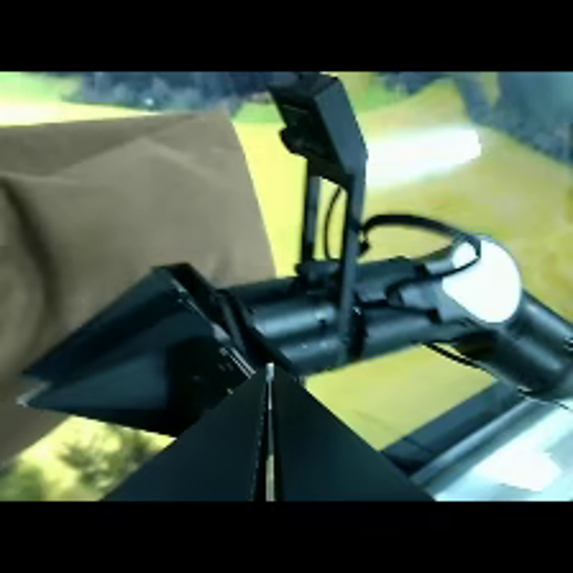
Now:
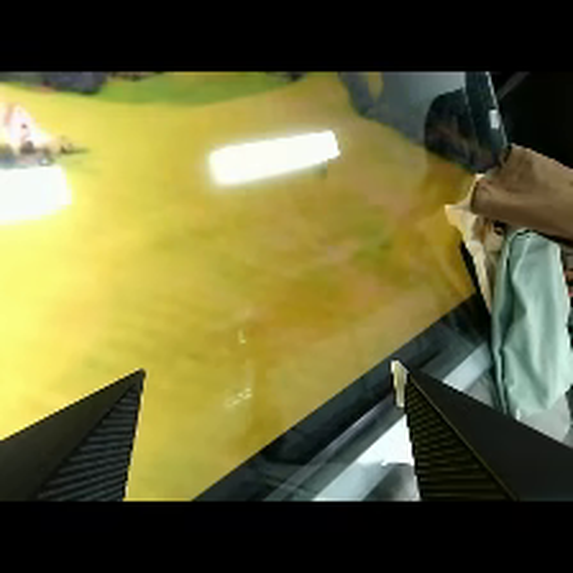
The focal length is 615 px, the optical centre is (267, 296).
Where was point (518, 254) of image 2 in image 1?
out of view
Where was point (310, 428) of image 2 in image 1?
[418, 443]
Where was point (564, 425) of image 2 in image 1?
out of view
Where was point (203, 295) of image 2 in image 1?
hidden
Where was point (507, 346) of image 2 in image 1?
out of view
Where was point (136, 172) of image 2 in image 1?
[259, 194]
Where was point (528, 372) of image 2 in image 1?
out of view
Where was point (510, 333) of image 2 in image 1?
out of view
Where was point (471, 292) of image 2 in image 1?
out of view
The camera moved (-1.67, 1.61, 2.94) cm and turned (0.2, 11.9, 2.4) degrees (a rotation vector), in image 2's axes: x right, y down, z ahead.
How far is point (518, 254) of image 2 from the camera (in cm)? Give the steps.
Match in image 1: out of view, so can't triangulate
Estimated depth ≈ 89.6 cm
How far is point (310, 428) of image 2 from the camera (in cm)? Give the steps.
Match in image 1: (418, 443)
Lens distortion: small
Corrected for the turn = (418, 443) rotated by (-0.2, -11.9, -2.4) degrees = (293, 437)
Shift in x = 293 - 310 = -17 px
Pixels from centre = 293 - 267 = 26 px
Depth = (focal length * move right - pixels from centre * move ahead) / shift = (615 * (-1.67) - 26 * 2.94) / (-17) = (-1027.05 - 76.44) / (-17) = -1103.49 / (-17) = 64.9 cm
